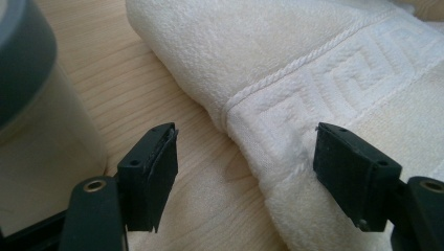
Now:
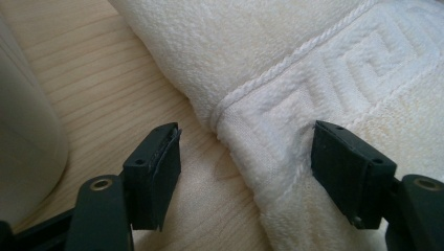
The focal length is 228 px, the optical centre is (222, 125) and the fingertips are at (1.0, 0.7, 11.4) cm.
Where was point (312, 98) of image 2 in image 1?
[305, 105]
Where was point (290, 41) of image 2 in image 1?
[283, 57]
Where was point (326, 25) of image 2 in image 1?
[312, 47]
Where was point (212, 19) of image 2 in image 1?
[216, 40]
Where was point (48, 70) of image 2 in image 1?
[87, 91]
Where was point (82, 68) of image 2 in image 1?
[113, 89]
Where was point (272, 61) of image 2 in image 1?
[268, 70]
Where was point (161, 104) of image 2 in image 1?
[180, 117]
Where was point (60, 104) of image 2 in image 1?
[98, 118]
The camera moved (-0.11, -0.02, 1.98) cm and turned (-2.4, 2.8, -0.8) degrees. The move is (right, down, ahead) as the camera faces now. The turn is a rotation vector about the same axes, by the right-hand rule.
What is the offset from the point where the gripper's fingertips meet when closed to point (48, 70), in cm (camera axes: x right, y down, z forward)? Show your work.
Match in image 1: (87, 91)
Lens distortion: small
Without the rotation = (87, 91) rotated by (2.4, -2.8, 0.8) degrees = (71, 78)
Shift in x = 71 - 48 = 23 px
Pixels from centre = 71 - 222 = -151 px
Depth = (focal length * move right - pixels from centre * move ahead) / shift = (228 * (-0.11) - (-151) * 1.98) / 23 = (-25.08 - (-298.98)) / 23 = 273.9 / 23 = 11.9 cm
Right of the camera = (x - centre x) * depth / focal length = (48 - 222) * 11.9 / 228 = -9.1 cm
Down from the camera = (y - centre y) * depth / focal length = (70 - 125) * 11.9 / 228 = -2.9 cm
Offset = (right, down, depth) - fingertips = (-9.1, -2.9, 11.9) - (1.0, 0.7, 11.4) = (-10.1, -3.6, 0.5) cm
Between the fingers? no
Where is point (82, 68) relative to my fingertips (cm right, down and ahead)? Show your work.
Match in image 1: (113, 89)
Lens distortion: small
Without the rotation = (113, 89) rotated by (2.4, -2.8, 0.8) degrees = (99, 76)
Shift in x = 99 - 82 = 17 px
Pixels from centre = 99 - 222 = -123 px
Depth = (focal length * move right - pixels from centre * move ahead) / shift = (228 * (-0.11) - (-123) * 1.98) / 17 = (-25.08 - (-243.54)) / 17 = 218.46 / 17 = 12.9 cm
Right of the camera = (x - centre x) * depth / focal length = (82 - 222) * 12.9 / 228 = -7.9 cm
Down from the camera = (y - centre y) * depth / focal length = (68 - 125) * 12.9 / 228 = -3.2 cm
Offset = (right, down, depth) - fingertips = (-7.9, -3.2, 12.9) - (1.0, 0.7, 11.4) = (-8.9, -3.9, 1.5) cm
Between the fingers? no
